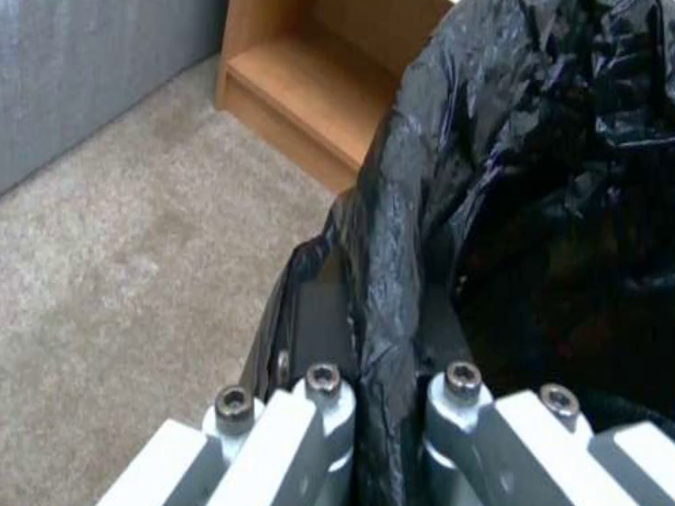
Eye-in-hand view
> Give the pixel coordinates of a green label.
Not in this picture.
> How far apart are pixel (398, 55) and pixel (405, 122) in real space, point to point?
Approx. 80.4 centimeters.
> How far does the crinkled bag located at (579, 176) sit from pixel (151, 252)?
Approx. 46.9 centimeters.
